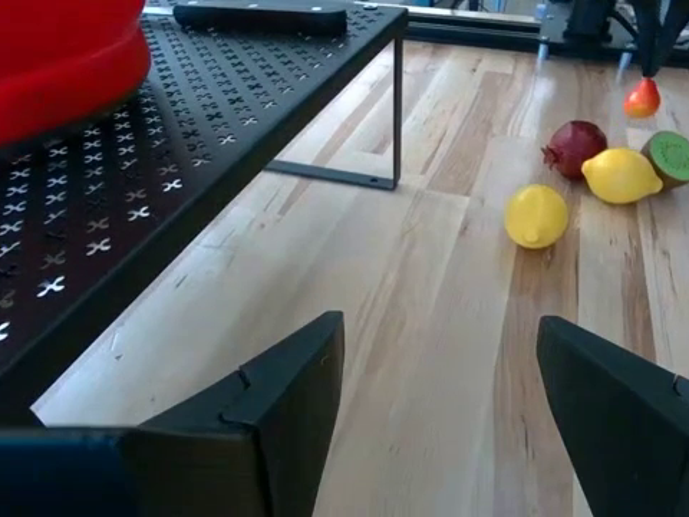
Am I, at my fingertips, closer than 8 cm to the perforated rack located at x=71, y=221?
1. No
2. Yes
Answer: 1.
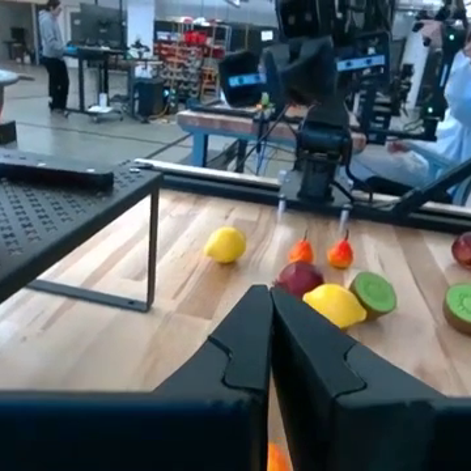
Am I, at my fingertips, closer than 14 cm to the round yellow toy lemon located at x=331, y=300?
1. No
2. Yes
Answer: 1.
